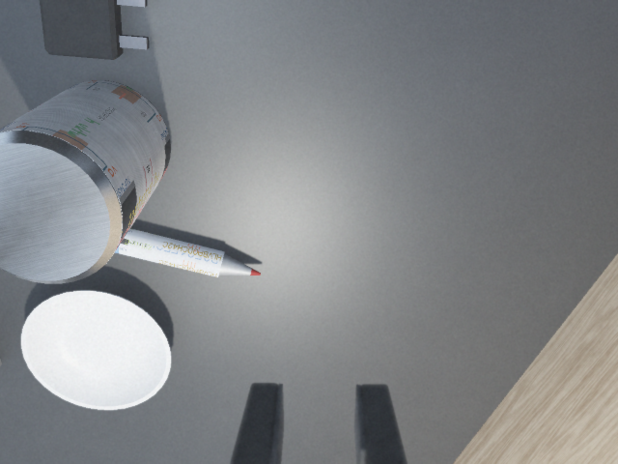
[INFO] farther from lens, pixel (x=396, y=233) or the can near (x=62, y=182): Pixel (x=396, y=233)
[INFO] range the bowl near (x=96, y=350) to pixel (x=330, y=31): 11 inches
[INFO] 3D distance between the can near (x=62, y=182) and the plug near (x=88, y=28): 4 inches
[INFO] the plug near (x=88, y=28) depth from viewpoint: 12 inches
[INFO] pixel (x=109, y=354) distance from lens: 17 inches
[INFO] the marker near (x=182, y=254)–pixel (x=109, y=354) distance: 4 inches
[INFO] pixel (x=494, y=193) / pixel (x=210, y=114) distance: 7 inches
